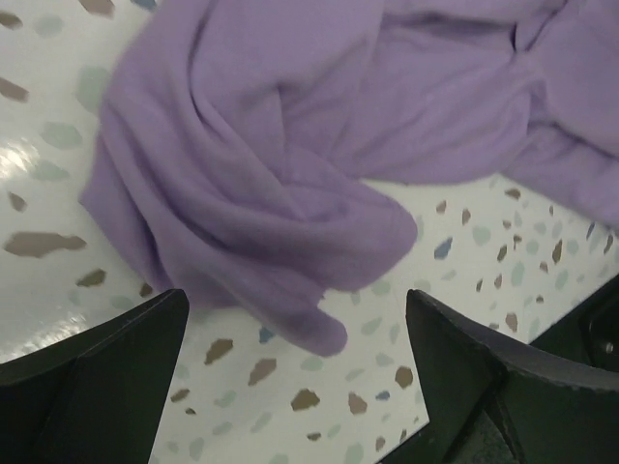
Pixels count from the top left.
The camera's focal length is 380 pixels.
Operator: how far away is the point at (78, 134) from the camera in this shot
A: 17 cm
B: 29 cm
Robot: A
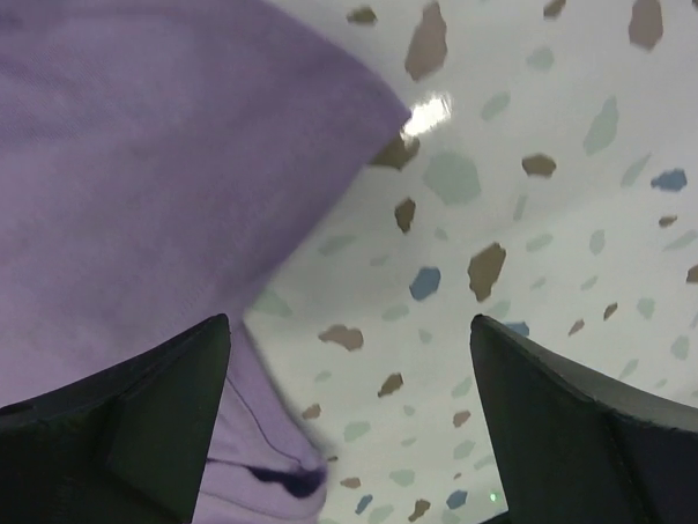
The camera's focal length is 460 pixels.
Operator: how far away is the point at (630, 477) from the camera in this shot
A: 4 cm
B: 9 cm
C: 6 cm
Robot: C
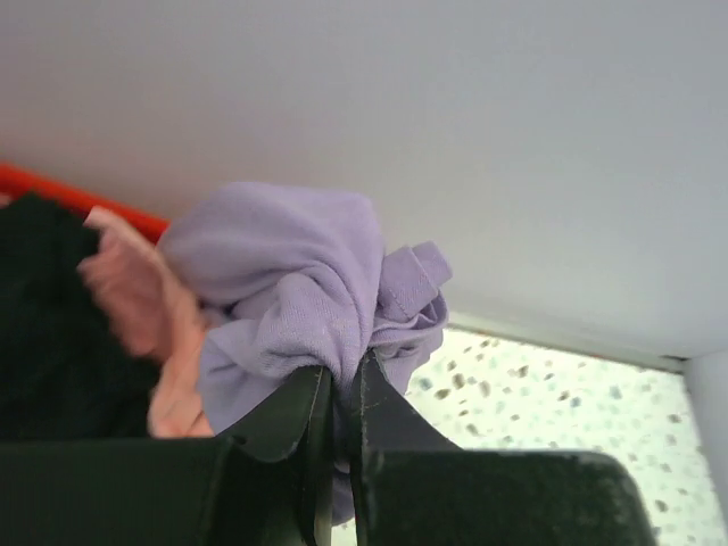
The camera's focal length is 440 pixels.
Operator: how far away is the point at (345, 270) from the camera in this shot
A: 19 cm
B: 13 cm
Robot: B
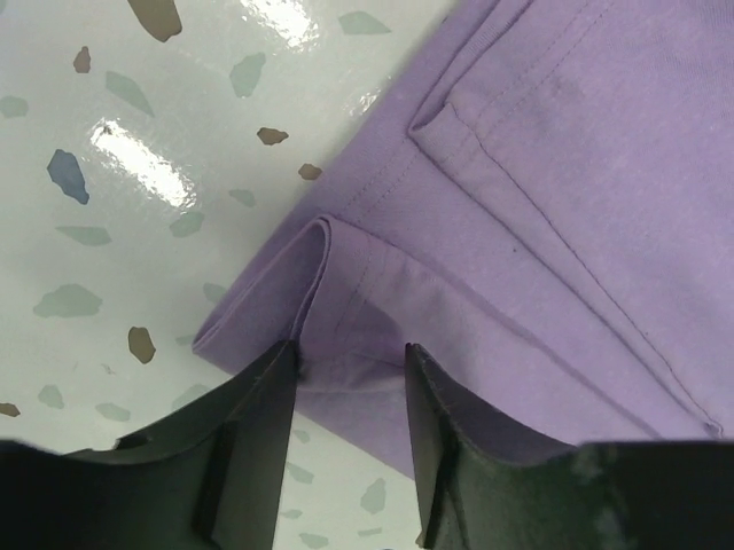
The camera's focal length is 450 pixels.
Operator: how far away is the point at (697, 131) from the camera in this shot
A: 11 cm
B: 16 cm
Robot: B
